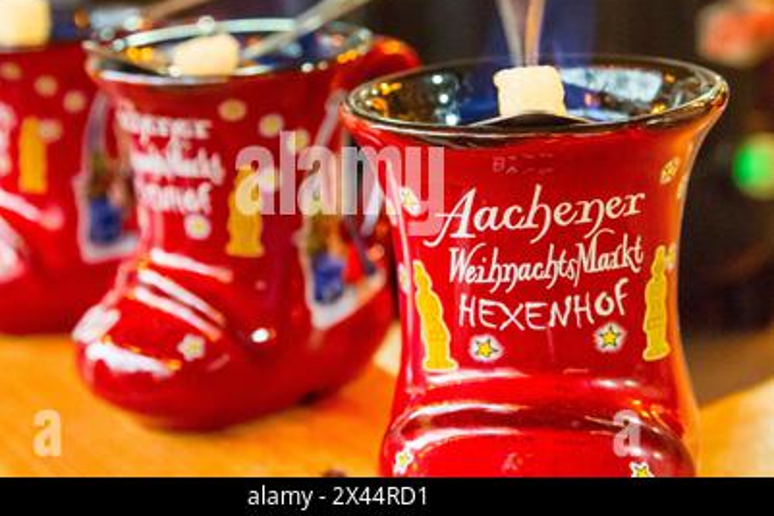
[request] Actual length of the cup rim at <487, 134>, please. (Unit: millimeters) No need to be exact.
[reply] 86
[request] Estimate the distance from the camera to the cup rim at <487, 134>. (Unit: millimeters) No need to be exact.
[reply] 394
